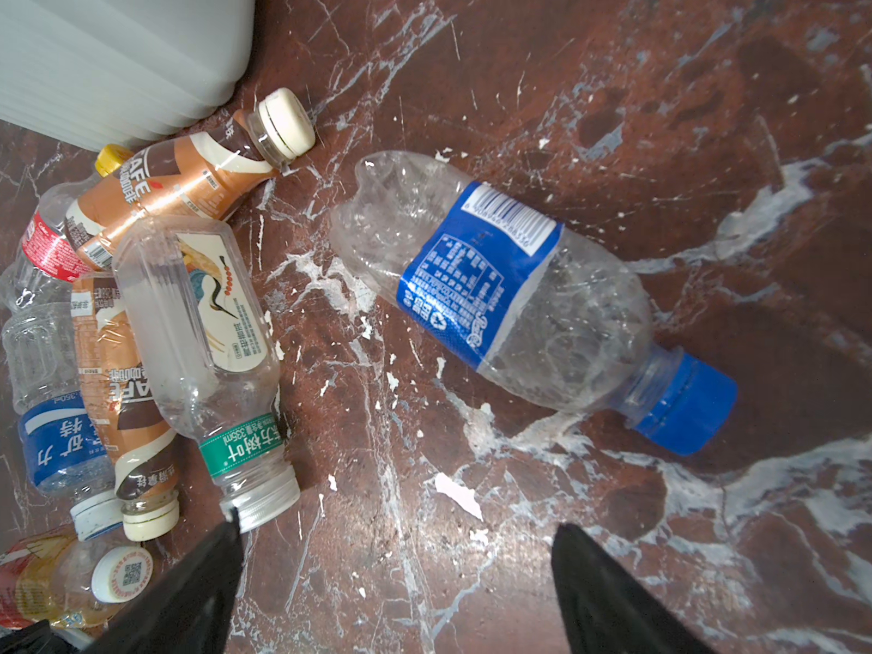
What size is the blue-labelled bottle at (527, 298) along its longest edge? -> Approx. 149 mm
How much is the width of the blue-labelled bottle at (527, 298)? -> Approx. 61 mm
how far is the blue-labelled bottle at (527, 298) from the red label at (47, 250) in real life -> Approx. 322 mm
